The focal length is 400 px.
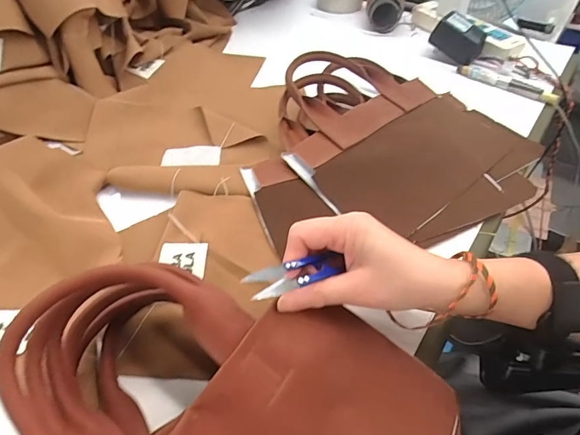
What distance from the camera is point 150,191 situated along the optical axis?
43.0cm

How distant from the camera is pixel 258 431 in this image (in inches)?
9.87

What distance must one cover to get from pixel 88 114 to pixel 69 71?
68 mm

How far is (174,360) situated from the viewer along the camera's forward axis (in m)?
0.315

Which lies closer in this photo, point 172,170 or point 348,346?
point 348,346

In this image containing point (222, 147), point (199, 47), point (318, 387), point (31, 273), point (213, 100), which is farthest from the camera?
point (199, 47)

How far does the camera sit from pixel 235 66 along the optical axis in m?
0.625

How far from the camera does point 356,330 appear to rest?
294 millimetres

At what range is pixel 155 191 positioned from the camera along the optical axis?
1.413 ft

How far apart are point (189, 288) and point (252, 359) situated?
0.062 metres

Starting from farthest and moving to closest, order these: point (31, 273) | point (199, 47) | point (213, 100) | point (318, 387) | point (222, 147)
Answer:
point (199, 47), point (213, 100), point (222, 147), point (31, 273), point (318, 387)

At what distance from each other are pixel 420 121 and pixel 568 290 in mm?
258

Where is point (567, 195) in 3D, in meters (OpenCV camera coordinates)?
(0.700, -0.057, 0.994)

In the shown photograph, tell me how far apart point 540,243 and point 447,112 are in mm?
616

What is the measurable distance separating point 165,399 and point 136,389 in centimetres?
2.5

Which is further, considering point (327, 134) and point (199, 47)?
point (199, 47)

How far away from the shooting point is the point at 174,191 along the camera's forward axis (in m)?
0.425

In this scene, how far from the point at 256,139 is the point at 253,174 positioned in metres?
0.081

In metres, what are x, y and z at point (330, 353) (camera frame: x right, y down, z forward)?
(0.028, 0.095, 0.281)

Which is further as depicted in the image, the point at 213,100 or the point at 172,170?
the point at 213,100

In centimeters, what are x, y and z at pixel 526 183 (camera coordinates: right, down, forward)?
(26.3, -3.9, 43.9)

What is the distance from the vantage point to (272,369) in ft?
0.865

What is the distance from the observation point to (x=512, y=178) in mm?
440
